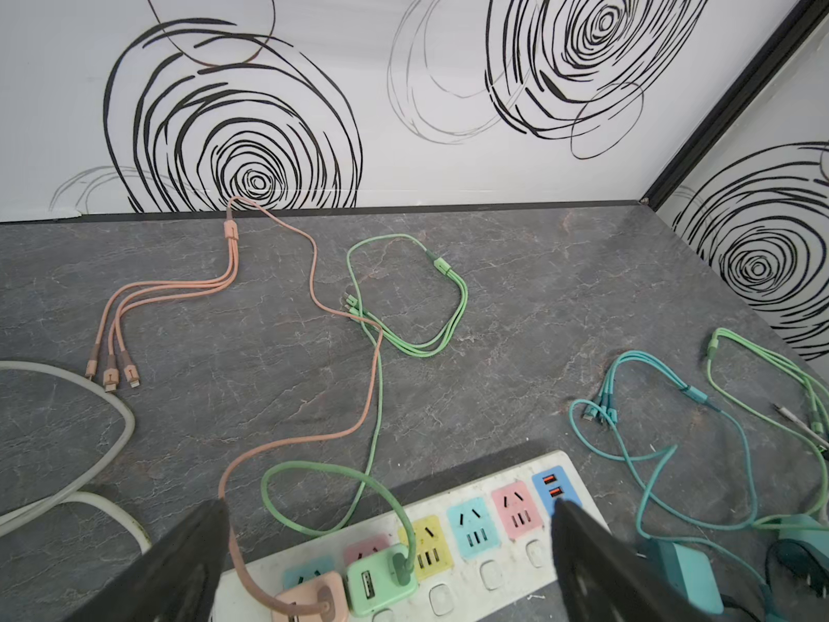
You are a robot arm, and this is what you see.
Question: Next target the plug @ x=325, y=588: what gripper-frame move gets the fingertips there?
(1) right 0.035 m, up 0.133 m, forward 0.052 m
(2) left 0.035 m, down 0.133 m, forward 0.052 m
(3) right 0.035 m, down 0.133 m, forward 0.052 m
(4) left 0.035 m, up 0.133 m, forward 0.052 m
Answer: (2)

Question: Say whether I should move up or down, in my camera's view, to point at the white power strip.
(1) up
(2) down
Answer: (2)

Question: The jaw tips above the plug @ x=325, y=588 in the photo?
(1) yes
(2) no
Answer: (1)

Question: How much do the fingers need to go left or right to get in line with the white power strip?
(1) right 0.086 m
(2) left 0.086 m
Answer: (1)

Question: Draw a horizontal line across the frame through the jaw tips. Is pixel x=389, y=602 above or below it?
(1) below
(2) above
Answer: (1)

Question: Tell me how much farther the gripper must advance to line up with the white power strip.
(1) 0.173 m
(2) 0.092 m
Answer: (2)

